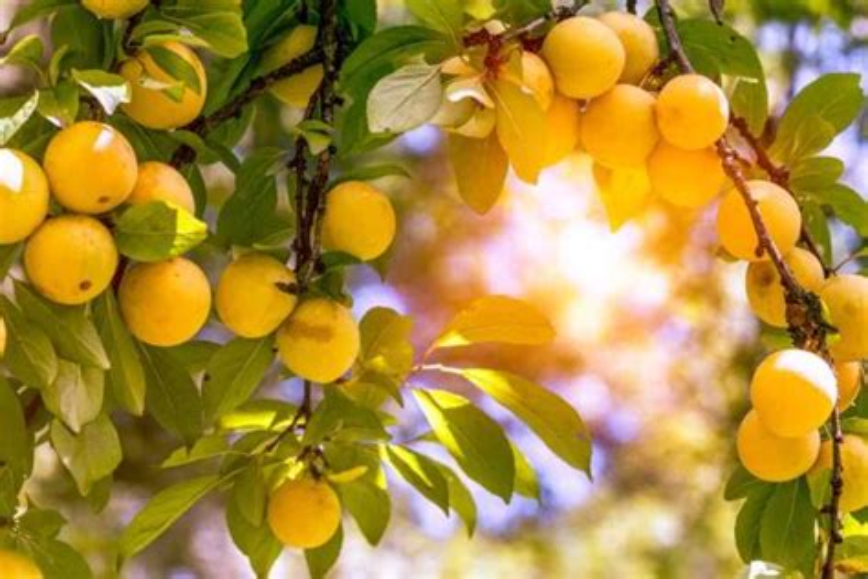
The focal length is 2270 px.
> Test: the ripe yellow fruit at pixel (x=70, y=259) width greater than 1 cm? Write 1 for yes and 0 for no.
1
> Find the distance between the ripe yellow fruit at pixel (x=70, y=259) and the leaf at pixel (x=539, y=413). Answer in cm. Answer in a sentence.
The vector from the ripe yellow fruit at pixel (x=70, y=259) to the leaf at pixel (x=539, y=413) has a length of 21.4 cm.
> Which has the larger depth value, the ripe yellow fruit at pixel (x=70, y=259) or the leaf at pixel (x=539, y=413)? Answer in a sentence.
Looking at the ripe yellow fruit at pixel (x=70, y=259) and the leaf at pixel (x=539, y=413), the one further back is the leaf.
